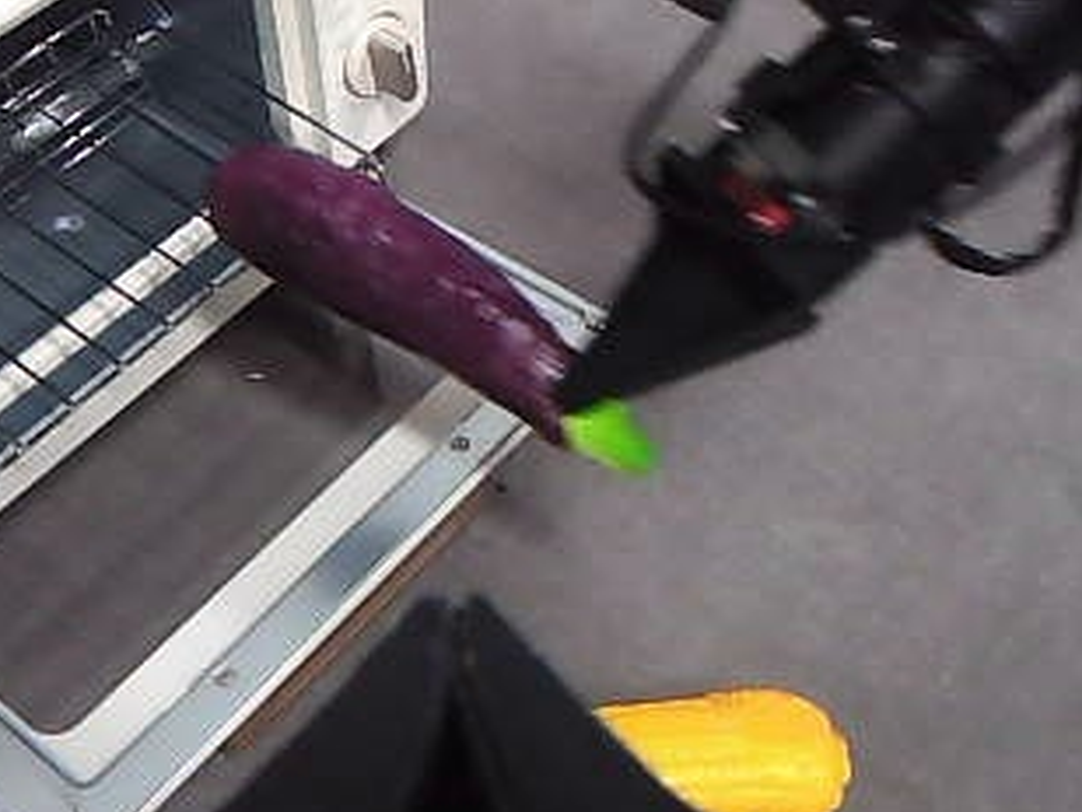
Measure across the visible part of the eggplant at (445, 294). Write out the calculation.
Real size ~ 3.8 cm
Endpoints: (412, 351), (471, 251)
Size in the image = sqrt((471 - 412)**2 + (351 - 251)**2) = 116 px
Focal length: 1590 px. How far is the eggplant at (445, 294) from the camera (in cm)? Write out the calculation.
Depth = focal length * real size / size in the image = 1590 * 3.8 / 116 = 52.1 cm
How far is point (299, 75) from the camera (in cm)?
63.8
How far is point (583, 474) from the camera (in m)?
0.619
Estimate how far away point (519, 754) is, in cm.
10.0
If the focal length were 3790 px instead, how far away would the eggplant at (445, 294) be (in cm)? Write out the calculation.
Depth = focal length * real size / size in the image = 3790 * 3.8 / 116 = 124.2 cm
